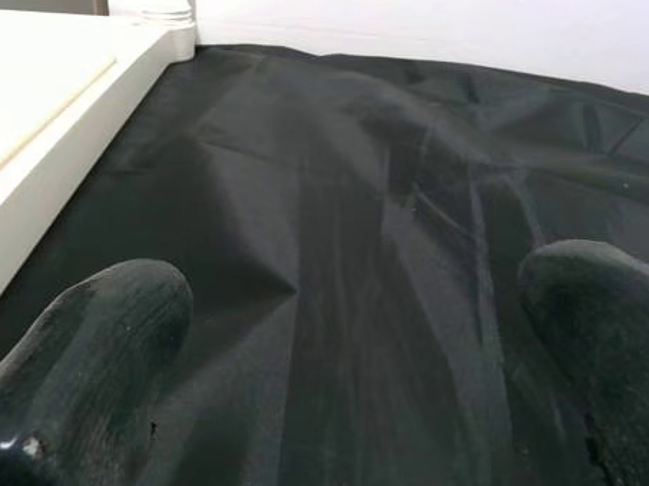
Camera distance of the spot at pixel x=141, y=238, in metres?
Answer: roughly 0.268 m
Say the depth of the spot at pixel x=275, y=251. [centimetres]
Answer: roughly 25.6 cm
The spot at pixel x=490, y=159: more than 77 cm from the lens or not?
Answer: no
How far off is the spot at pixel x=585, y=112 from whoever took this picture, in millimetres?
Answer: roughly 468 mm
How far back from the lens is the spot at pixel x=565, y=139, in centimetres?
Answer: roughly 42.1 cm
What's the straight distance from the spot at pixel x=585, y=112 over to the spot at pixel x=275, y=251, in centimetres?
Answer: roughly 33.3 cm
